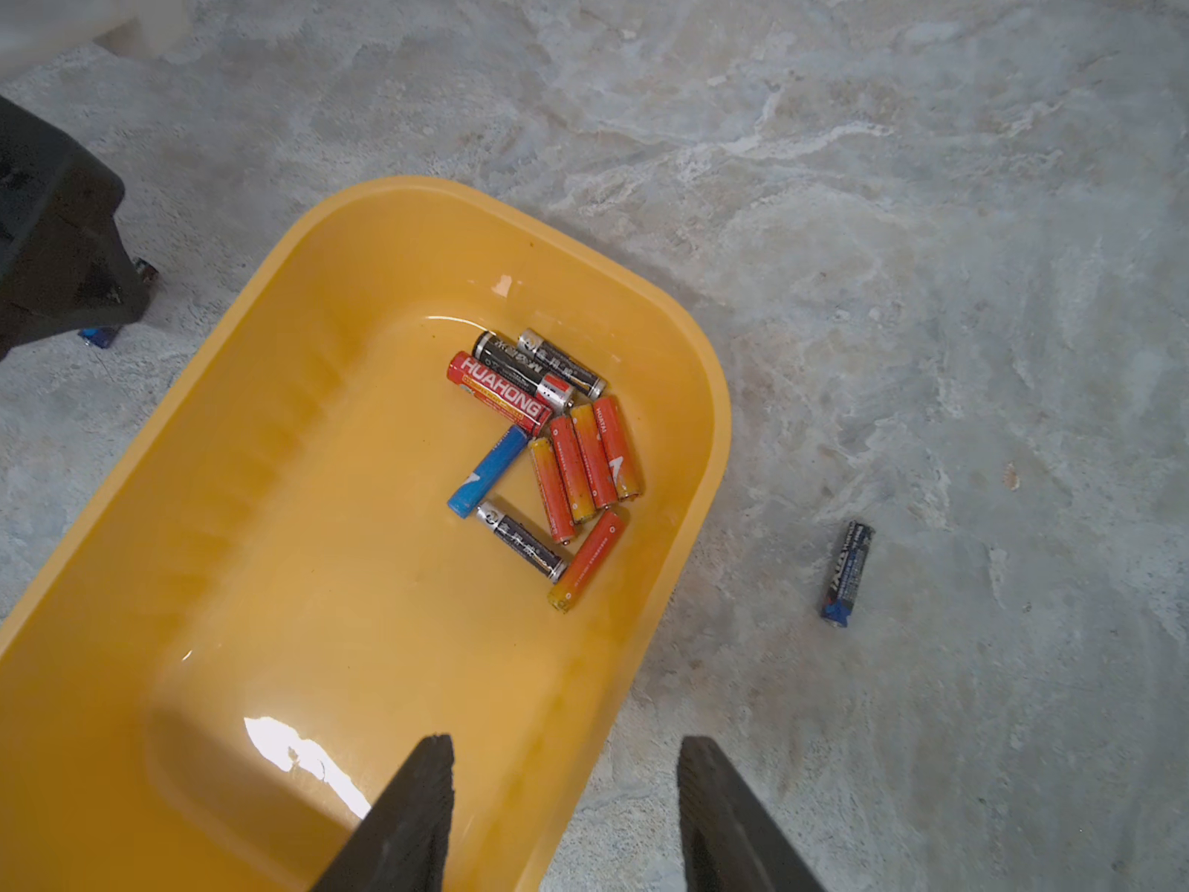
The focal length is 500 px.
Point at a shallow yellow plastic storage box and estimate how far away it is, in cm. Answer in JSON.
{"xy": [266, 618], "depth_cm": 21.1}
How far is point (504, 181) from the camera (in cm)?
26.3
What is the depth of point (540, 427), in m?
0.220
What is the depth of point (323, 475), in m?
0.225
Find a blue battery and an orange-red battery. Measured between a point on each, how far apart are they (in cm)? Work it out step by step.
Blue battery: pixel (504, 453), depth ~ 21.9 cm
Orange-red battery: pixel (608, 406), depth ~ 22.3 cm
Gap in the image plane ~ 5.0 cm
Depth gap = 22.3 - 21.9 = 0.4 cm
Total distance = sqrt(gap in the image plane**2 + depth gap**2) = sqrt(5.0**2 + 0.4**2) = 5.0 cm
